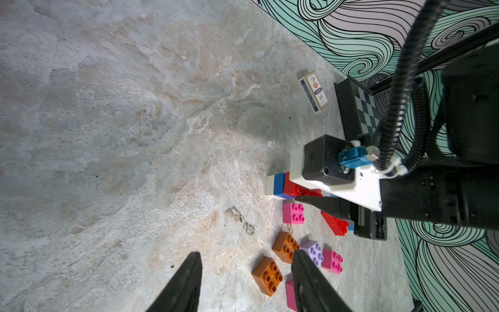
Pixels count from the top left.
For this image, determine the depth of the orange brick at (267, 275). Report lengths in mm. Reply in plain English.
Approximately 238 mm.
Confirm or deny: the orange brick at (267, 275) is wider than 20 mm. Yes or no?
Yes
